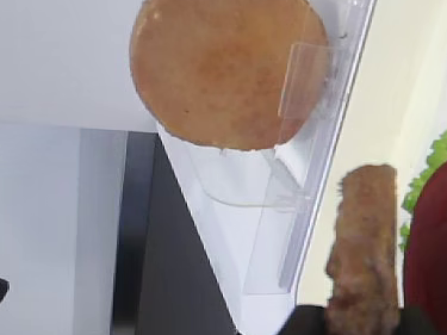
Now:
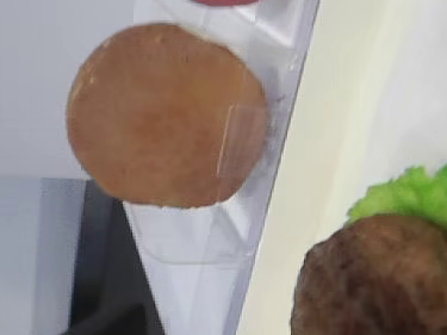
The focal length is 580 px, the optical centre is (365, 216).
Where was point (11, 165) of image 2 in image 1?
[56, 116]
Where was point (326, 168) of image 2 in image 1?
[396, 105]
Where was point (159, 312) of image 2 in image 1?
[208, 261]
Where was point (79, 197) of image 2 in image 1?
[121, 149]
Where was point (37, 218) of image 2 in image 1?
[77, 173]
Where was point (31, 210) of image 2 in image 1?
[71, 165]
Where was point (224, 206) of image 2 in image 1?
[279, 151]
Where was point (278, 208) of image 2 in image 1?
[346, 146]
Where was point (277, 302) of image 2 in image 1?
hidden
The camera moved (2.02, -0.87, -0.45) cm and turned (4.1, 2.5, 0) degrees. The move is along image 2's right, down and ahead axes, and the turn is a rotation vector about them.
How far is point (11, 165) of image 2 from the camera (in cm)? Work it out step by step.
Same point in image 1: (56, 116)
Lens distortion: small
Corrected for the turn = (56, 116) rotated by (-4.1, -2.5, 0) degrees = (26, 156)
Shift in x = 26 - 11 = 15 px
Pixels from centre = 26 - 365 = -339 px
Depth = (focal length * move right - pixels from centre * move ahead) / shift = (580 * 2.02 - (-339) * (-0.45)) / 15 = (1171.6 - 152.55) / 15 = 1019.05 / 15 = 67.9 cm
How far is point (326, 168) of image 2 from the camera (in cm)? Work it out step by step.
Same point in image 1: (396, 105)
Lens distortion: small
Corrected for the turn = (396, 105) rotated by (-4.1, -2.5, 0) degrees = (370, 148)
Shift in x = 370 - 326 = 44 px
Pixels from centre = 370 - 365 = 5 px
Depth = (focal length * move right - pixels from centre * move ahead) / shift = (580 * 2.02 - 5 * (-0.45)) / 44 = (1171.6 - (-2.25)) / 44 = 1173.85 / 44 = 26.7 cm
